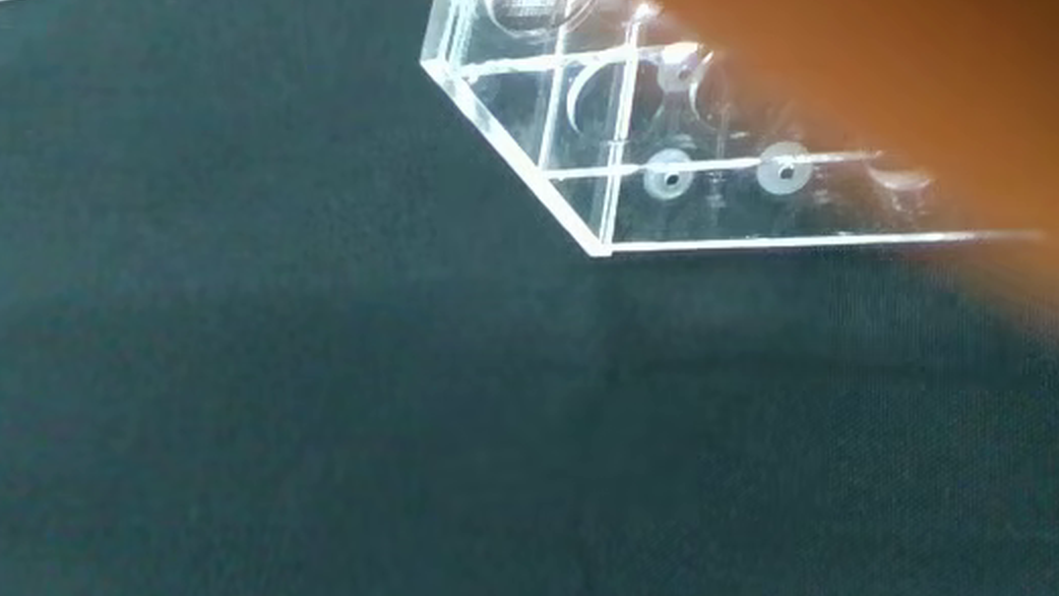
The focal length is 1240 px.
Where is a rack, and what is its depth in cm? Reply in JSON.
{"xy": [588, 145], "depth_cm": 25.9}
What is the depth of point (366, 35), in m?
0.32
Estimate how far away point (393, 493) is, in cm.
25.5
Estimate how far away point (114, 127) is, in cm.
33.4
